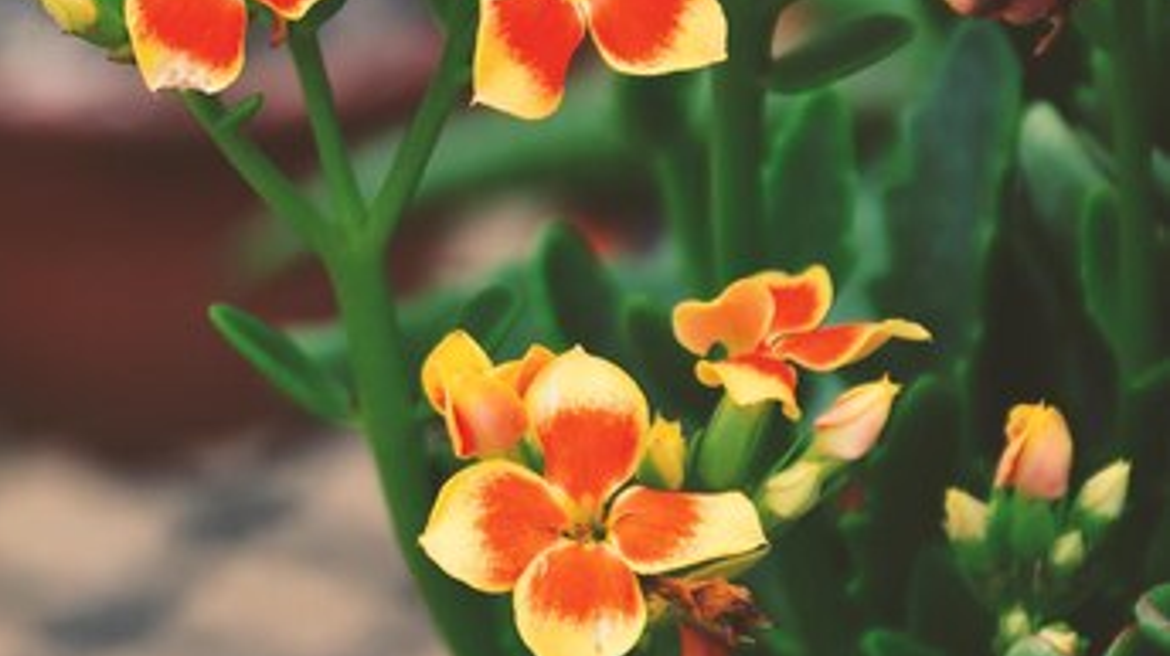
Going straight from the flower petal at [681, 528] to the orange flower at [579, 521] covers 0.005 meters.
Depth-wise, of the orange flower at [579, 521] and the green leaf at [950, 192], the nearer is the orange flower.
Straight-line distance, the green leaf at [950, 192] to the green stem at [1134, 158]: 0.035 meters.
Of the surface at [120, 457] and the surface at [610, 450], the one nearer the lens is the surface at [610, 450].
Relative to the camera, the flower petal at [681, 528] sits at a depth of 0.249 meters.
The distance from the camera to the surface at [1035, 514] is 0.268 meters.
From where the picture was taken, the green stem at [1134, 158] is about 0.277 meters away.
